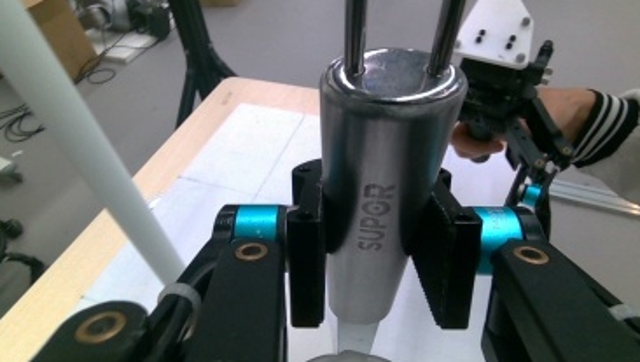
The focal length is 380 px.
Question: How far from the camera would you say the point at (520, 268) is?
Answer: 0.06 meters.

Question: Compare the depth of the point at (584, 224) and the point at (553, 6). Which is farther?
Answer: The point at (553, 6).

Question: Is the point at (528, 256) nearer to the point the photo was taken from than the point at (128, 212)?
Answer: Yes.

Question: When you look at this photo, can you tell me which of the two, the point at (415, 170) or the point at (635, 189), is positioned farther away from the camera that took it?
Answer: The point at (635, 189).

